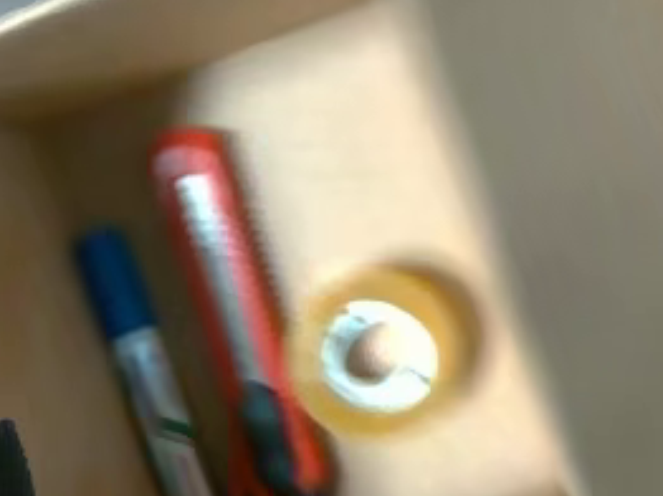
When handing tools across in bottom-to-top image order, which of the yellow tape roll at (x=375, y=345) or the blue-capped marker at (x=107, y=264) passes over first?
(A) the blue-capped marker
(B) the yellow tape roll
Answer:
(B) the yellow tape roll
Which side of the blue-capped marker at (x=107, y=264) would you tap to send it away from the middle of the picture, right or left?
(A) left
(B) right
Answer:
(B) right
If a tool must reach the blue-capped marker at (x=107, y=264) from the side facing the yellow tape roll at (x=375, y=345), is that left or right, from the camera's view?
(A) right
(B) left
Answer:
(A) right
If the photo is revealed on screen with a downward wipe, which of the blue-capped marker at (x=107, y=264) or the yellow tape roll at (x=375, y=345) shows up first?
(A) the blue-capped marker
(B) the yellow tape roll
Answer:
(A) the blue-capped marker
